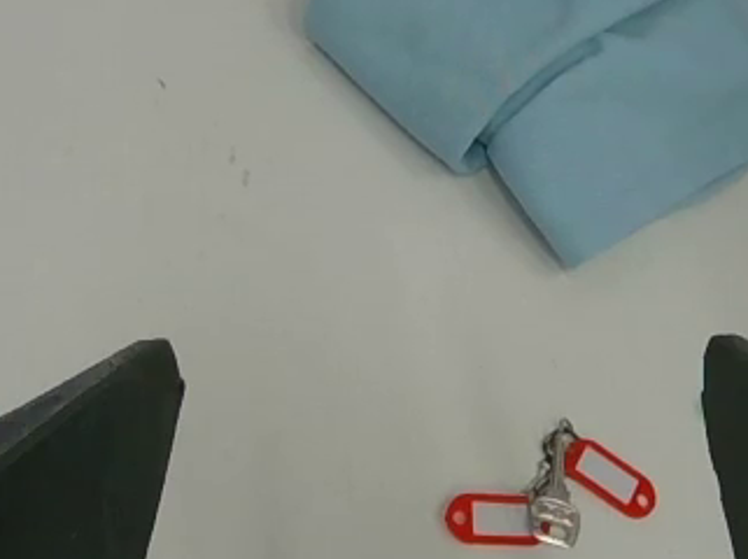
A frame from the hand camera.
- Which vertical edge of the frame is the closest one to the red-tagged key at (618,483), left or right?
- right
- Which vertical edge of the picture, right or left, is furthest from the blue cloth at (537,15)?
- left
